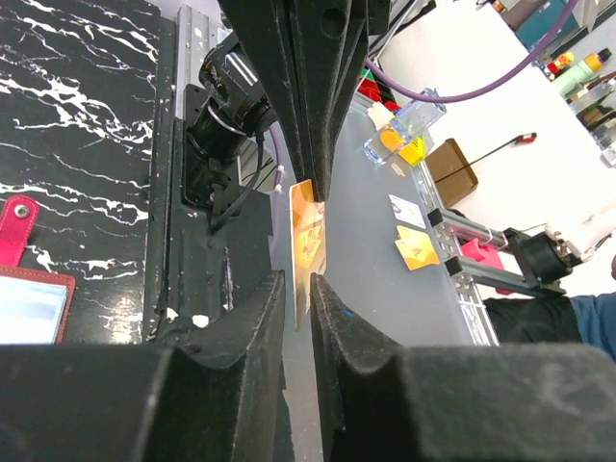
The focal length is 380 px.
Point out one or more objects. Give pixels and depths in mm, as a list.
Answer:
- orange credit card (308, 236): 159 mm

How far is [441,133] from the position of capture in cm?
263.6

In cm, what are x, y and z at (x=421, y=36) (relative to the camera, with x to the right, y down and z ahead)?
(88.1, -145.2, 273.9)

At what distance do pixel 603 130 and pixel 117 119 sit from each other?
2.574 metres

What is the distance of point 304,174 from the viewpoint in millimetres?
165

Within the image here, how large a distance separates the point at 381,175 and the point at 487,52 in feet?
7.403

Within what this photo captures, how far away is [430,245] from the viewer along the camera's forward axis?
2.259 ft

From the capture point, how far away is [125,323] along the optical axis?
31.2 cm

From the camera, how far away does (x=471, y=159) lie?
247.0 centimetres

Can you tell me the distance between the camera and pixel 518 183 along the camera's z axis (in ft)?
7.422

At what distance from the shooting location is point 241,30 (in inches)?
5.02

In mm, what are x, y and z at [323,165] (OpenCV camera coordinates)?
(10, -29, 161)

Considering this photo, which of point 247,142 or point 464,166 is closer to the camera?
point 247,142

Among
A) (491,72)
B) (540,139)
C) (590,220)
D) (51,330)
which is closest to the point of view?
(51,330)

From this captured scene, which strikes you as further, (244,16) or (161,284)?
(161,284)

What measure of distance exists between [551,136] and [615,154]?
31.4cm

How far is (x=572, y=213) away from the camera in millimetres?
2074

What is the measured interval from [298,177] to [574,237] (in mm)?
878
